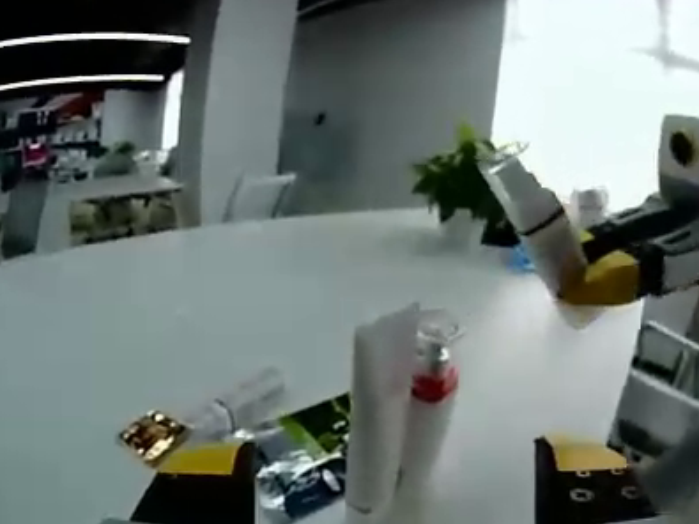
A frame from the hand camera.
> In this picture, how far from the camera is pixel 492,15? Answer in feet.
6.7 ft.
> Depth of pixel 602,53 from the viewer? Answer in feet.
5.4 ft.
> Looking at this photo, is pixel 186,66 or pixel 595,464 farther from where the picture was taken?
Pixel 186,66.
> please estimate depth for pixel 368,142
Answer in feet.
9.6 ft.
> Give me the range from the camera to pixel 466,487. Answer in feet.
0.9 ft.
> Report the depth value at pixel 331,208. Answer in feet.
10.9 ft.
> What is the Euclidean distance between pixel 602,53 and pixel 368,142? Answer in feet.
6.2 ft.
